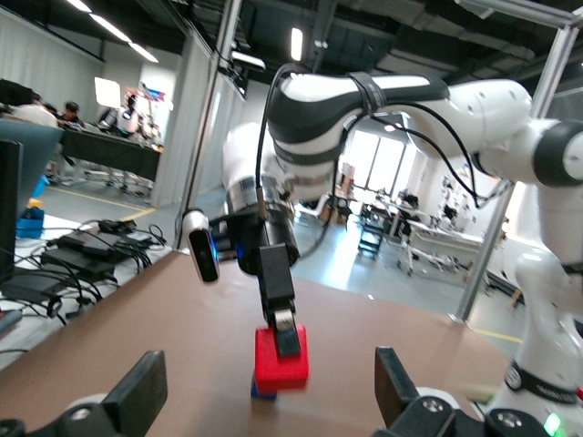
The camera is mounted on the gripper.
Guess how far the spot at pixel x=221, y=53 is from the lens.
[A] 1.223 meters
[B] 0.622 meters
A
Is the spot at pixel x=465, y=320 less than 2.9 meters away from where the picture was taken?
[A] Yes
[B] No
A
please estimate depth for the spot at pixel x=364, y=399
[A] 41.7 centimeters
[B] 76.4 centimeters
B
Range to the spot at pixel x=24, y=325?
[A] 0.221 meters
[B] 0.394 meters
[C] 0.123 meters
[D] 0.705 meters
D
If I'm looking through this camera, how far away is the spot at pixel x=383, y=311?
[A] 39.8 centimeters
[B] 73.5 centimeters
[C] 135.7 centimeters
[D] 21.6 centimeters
C
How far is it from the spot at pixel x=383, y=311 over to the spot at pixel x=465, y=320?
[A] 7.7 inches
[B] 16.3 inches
B
